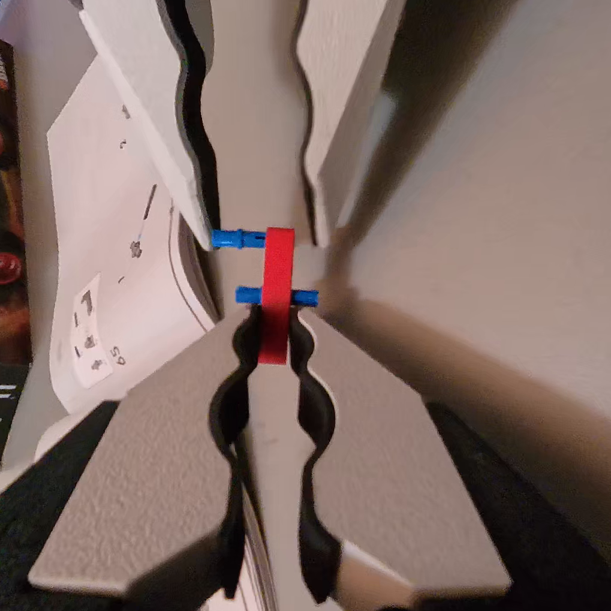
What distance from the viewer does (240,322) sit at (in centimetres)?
12.2

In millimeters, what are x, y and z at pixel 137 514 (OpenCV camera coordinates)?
(-26, 32, 68)

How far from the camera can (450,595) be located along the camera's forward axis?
0.061 m

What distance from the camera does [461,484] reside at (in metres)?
0.078

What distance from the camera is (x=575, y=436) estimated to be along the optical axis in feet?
0.351

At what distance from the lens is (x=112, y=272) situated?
0.224m

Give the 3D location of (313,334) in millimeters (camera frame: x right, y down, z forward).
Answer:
(1, 8, 118)

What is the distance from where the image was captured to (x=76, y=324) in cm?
23.8

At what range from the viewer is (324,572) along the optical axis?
2.69 inches

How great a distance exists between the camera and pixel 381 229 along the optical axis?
0.147 meters

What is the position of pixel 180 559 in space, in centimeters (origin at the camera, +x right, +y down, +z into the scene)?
(-1.8, 3.6, 6.2)

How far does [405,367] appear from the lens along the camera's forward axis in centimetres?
13.5
